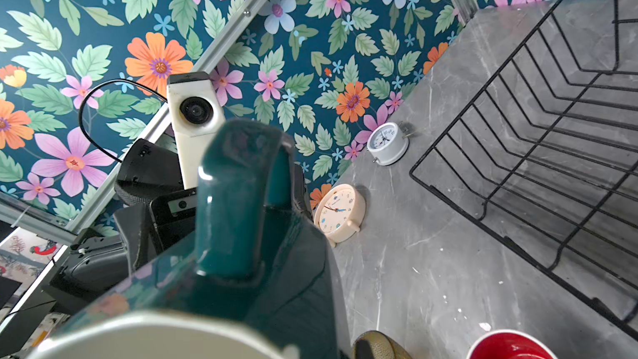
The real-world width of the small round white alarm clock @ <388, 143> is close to 78 millimeters.
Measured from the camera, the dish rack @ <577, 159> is 374 millimeters away.
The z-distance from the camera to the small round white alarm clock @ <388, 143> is 599 millimeters.
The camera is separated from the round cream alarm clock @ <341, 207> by 621 millimeters.
